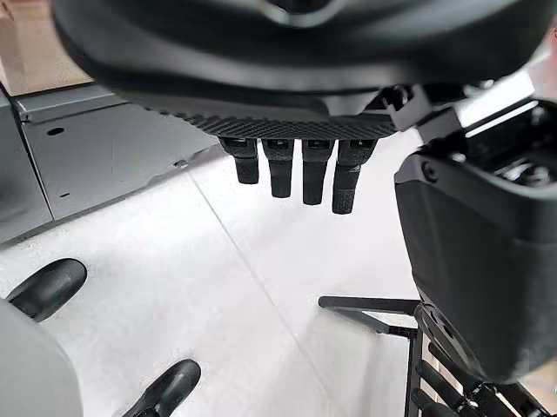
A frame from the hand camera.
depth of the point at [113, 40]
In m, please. 0.047 m
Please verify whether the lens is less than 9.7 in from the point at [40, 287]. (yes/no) no
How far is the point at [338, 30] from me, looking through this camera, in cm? 4.5 cm
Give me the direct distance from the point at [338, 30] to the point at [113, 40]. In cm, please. 4.0 cm
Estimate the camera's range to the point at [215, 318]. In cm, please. 58.0 cm
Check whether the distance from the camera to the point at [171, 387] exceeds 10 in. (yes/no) yes
